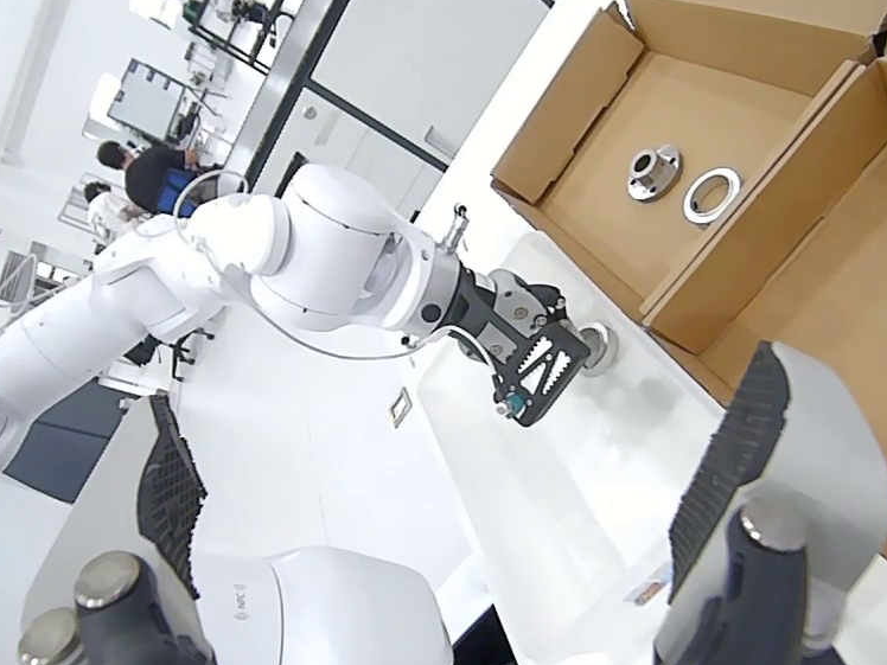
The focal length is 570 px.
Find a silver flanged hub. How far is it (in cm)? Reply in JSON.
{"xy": [651, 174], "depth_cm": 51.7}
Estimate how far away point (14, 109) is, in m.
5.035
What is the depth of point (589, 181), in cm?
60.2
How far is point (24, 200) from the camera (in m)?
5.301
